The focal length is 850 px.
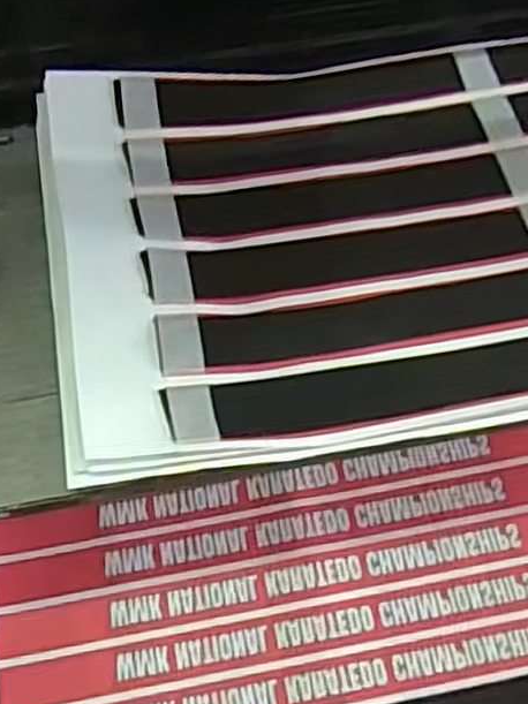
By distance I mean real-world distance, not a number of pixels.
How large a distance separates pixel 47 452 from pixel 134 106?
18.2cm

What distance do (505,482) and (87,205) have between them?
0.414 m

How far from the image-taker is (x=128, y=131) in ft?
1.393

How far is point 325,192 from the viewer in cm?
43.2

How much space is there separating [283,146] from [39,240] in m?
0.135

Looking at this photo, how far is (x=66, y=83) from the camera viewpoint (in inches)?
16.46

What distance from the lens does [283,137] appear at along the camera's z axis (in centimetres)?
44.7

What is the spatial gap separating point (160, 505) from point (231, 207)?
30.7 cm

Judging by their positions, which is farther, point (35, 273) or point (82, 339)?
point (35, 273)

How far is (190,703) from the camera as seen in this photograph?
23.83 inches

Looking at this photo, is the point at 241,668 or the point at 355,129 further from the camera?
the point at 241,668

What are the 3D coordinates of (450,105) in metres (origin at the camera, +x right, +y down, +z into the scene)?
(0.100, -0.133, 0.453)

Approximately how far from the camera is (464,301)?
1.324 feet

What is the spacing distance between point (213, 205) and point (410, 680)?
0.384m

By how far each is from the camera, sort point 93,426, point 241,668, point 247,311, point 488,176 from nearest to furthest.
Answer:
point 93,426
point 247,311
point 488,176
point 241,668

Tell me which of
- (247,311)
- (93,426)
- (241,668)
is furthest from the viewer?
(241,668)

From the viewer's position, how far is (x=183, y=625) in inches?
24.54

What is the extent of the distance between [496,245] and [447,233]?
0.078 feet

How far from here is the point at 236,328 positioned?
1.261 feet

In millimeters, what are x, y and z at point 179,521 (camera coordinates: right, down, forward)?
(-64, 126, 649)

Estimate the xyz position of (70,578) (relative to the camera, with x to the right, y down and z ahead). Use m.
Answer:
(-0.141, 0.165, 0.630)

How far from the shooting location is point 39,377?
0.387m

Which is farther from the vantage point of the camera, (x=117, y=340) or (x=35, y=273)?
(x=35, y=273)
